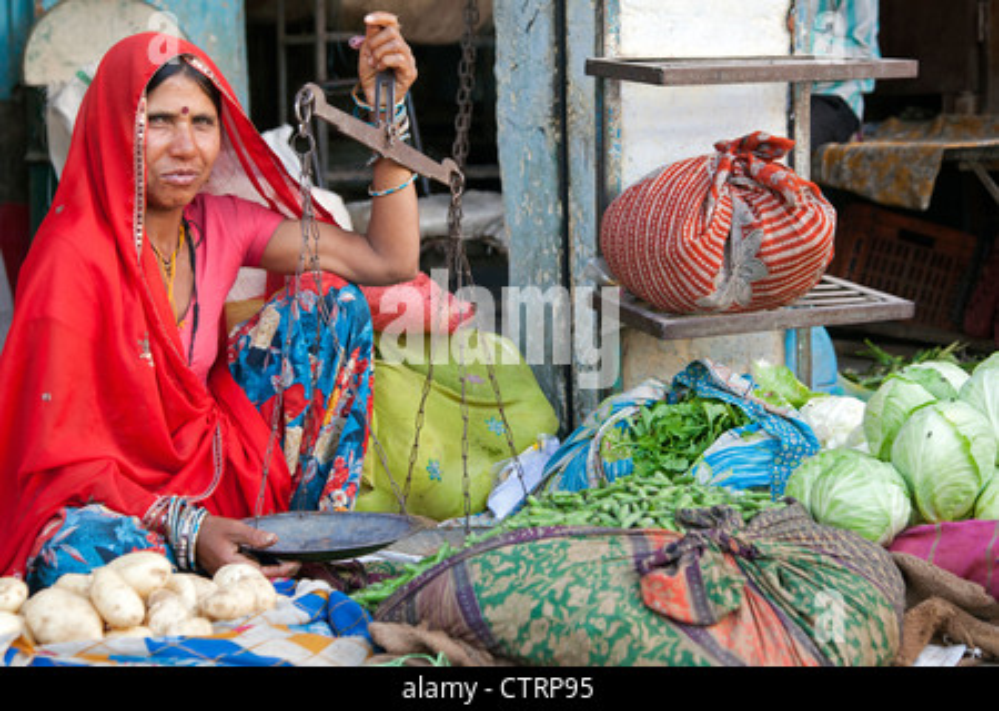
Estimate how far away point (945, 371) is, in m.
3.312
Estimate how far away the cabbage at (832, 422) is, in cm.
337.5
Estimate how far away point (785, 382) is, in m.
3.613
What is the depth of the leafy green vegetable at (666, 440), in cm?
326.8
